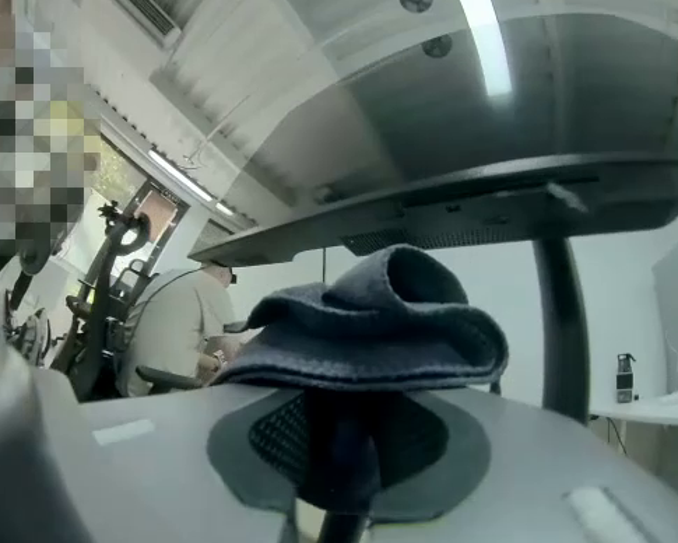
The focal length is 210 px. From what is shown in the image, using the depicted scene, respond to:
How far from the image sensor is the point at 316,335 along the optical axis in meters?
0.09

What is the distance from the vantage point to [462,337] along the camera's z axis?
83 millimetres

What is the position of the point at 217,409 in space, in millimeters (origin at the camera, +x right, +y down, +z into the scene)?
(-39, 43, 56)

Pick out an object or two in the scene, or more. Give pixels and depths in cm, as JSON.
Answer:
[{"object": "cloth", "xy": [380, 326], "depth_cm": 8.6}]

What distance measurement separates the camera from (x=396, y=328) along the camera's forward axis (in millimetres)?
85

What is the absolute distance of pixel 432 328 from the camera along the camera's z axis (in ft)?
0.28

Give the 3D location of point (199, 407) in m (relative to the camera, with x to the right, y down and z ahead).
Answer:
(-0.045, 0.043, 0.055)

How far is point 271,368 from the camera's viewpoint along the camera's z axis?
78 millimetres

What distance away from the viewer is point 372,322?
0.280 feet

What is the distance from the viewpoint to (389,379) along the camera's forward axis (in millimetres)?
70

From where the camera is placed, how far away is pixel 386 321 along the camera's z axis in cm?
8.4
